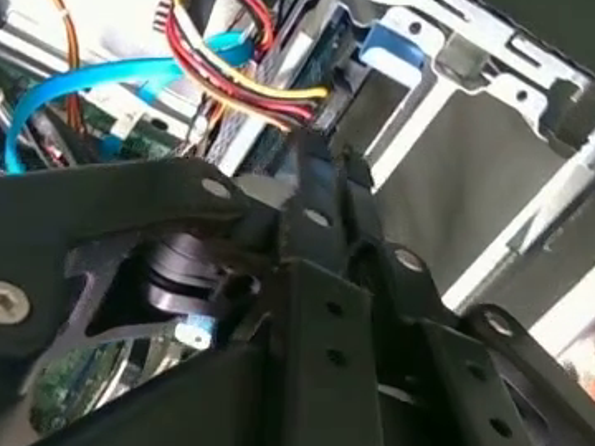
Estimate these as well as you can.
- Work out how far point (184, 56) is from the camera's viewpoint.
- Estimated at 186 millimeters.
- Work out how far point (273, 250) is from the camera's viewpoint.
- Estimated at 113 millimeters.
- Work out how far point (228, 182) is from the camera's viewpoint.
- Estimated at 117 millimeters.
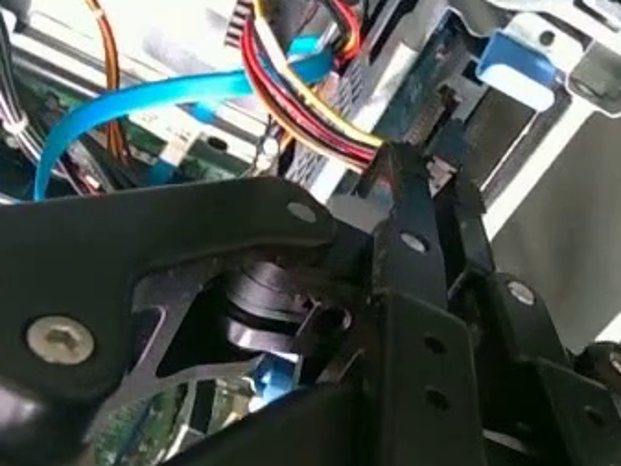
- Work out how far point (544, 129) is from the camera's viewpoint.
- Estimated at 163 millimeters.
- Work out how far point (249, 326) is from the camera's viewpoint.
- Estimated at 109 millimeters.
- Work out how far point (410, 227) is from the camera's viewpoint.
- Estimated at 125 millimeters.
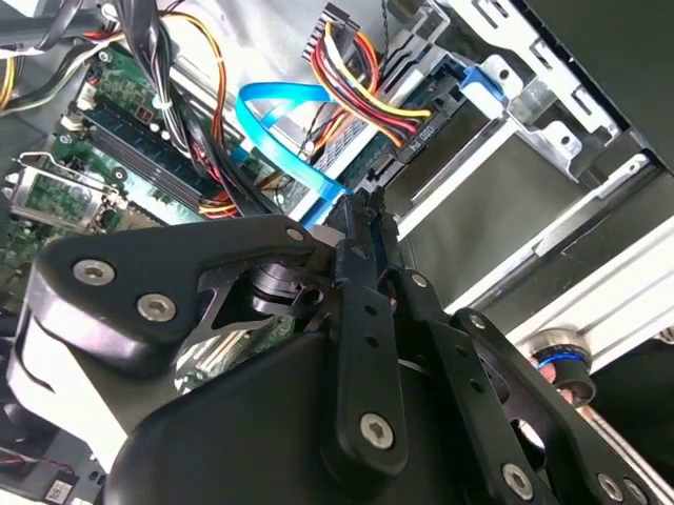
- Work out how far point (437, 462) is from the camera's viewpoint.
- Estimated at 71 millimeters.
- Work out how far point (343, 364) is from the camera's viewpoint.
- Estimated at 73 millimeters.
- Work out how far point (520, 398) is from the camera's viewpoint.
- Estimated at 101 millimeters.
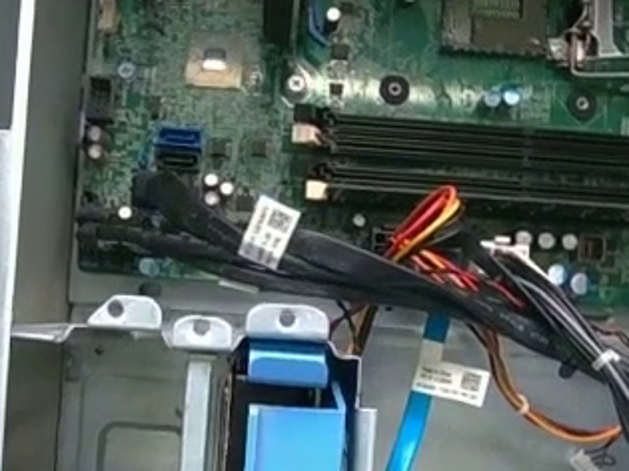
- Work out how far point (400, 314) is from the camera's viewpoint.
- Estimated at 324 millimeters.
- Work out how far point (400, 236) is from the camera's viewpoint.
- Estimated at 265 millimeters.
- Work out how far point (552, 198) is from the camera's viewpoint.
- Estimated at 311 millimeters.
